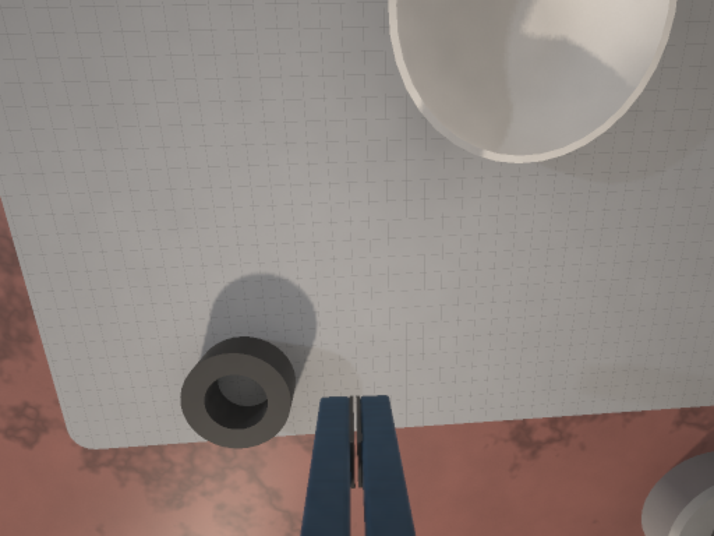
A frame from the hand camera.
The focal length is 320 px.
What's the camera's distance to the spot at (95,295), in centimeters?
16.9
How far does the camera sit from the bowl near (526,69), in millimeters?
151
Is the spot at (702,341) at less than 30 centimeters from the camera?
Yes.
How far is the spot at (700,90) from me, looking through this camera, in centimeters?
16.1
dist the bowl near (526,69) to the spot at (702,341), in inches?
7.6
